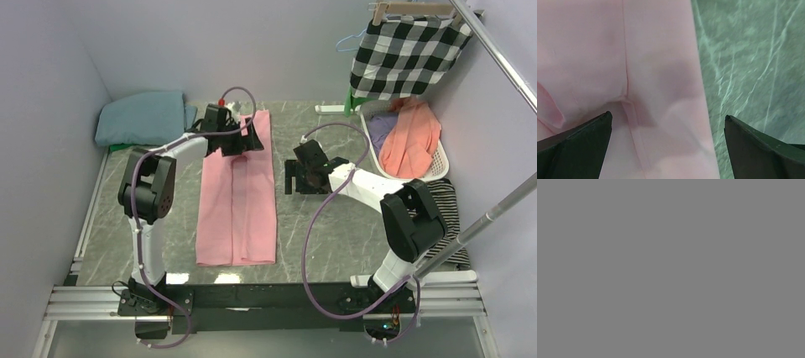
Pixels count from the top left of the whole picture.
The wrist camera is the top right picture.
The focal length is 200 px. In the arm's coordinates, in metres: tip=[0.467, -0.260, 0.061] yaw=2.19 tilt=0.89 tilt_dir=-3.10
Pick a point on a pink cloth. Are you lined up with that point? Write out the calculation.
Pink cloth: pixel (616, 64)
Spot straight below the gripper: (646, 109)
Error right in the image ≈ -0.028 m
Error up in the image ≈ 0.041 m
Image right, in the arm's axes = (cos(yaw), sin(yaw)) = (cos(2.19), sin(2.19)) = (-0.580, 0.814)
Image up, in the arm's axes = (-sin(yaw), cos(yaw)) = (-0.814, -0.580)
Move = error right · image right + error up · image up = -0.028 · (-0.580, 0.814) + 0.041 · (-0.814, -0.580) = (-0.017, -0.047) m
Target = tip + move = (0.467, -0.260) + (-0.017, -0.047) = (0.450, -0.307) m
Distance to move = √((-0.017)² + (-0.047)²) = 0.050 m
Lined up (within 0.02 m)? 0.050 ≥ 0.02, so no
